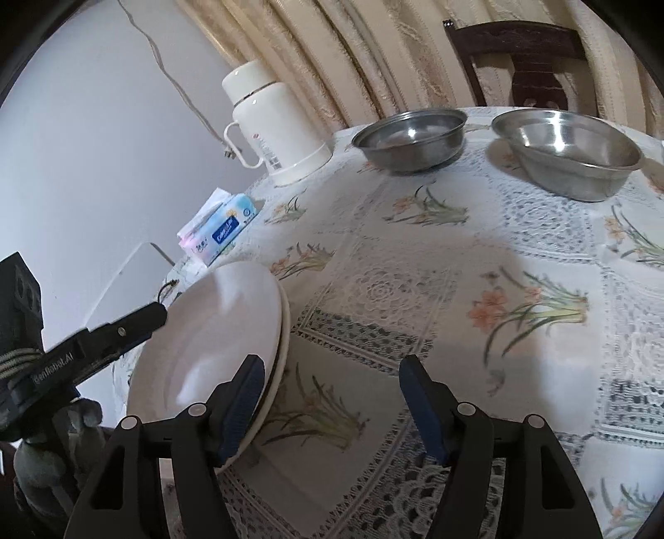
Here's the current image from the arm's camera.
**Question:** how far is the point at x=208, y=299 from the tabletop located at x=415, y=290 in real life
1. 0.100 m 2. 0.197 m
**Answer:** 2

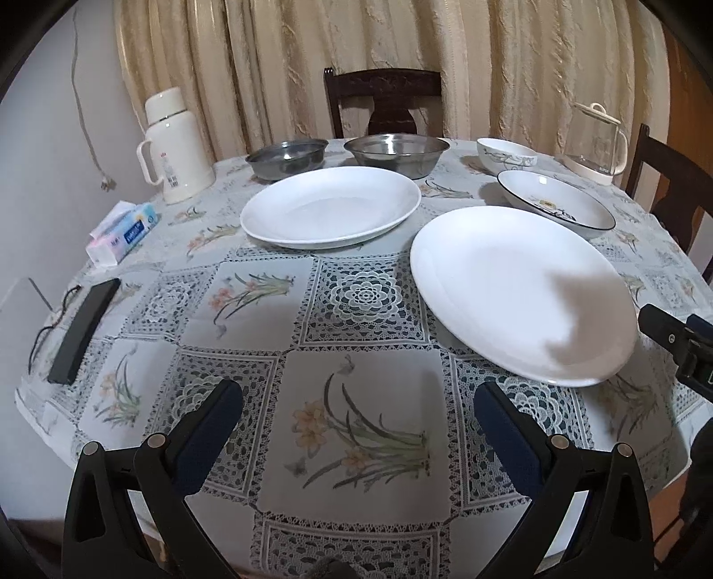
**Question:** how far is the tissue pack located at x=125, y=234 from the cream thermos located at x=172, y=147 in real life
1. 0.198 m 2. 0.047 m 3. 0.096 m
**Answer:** 1

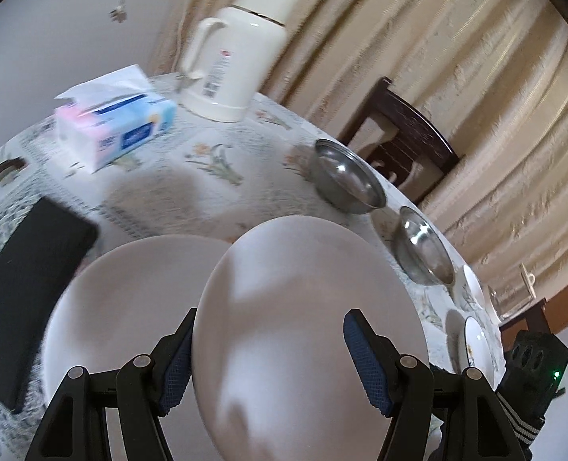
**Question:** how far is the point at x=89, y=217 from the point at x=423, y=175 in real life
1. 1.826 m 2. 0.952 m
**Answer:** 2

